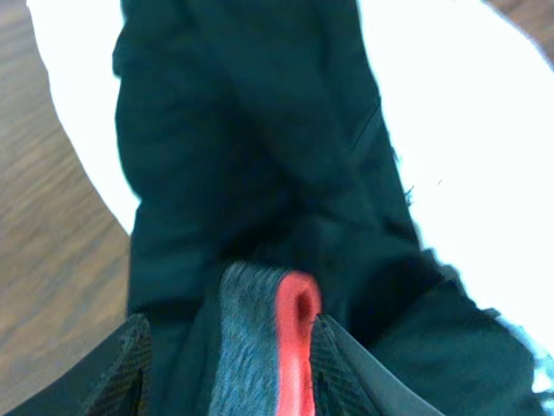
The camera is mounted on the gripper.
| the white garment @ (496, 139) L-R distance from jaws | Right 0.167 meters. |
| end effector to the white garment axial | 0.160 meters. |
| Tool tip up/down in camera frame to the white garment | Up. |
